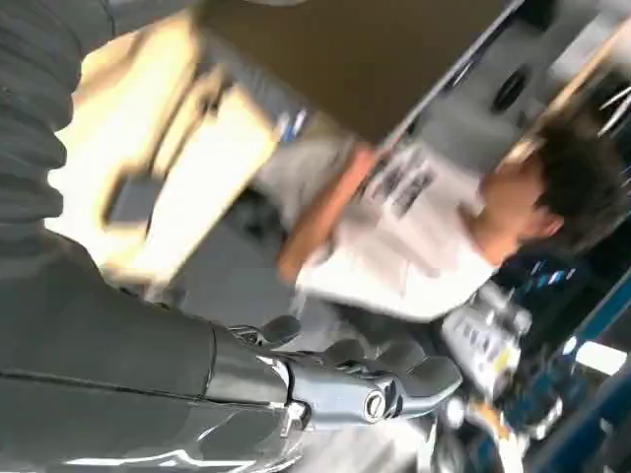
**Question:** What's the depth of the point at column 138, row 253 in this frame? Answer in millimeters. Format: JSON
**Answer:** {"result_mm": 566}

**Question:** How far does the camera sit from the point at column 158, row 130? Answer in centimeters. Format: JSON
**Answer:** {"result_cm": 46.2}

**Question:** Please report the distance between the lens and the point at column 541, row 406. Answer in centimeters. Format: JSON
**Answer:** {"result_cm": 181.6}

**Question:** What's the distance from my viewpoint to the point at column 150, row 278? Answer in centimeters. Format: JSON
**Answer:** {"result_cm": 62.5}

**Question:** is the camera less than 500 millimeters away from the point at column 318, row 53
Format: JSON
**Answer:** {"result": true}

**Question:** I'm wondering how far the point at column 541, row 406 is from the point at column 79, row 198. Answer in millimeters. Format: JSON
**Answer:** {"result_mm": 2019}

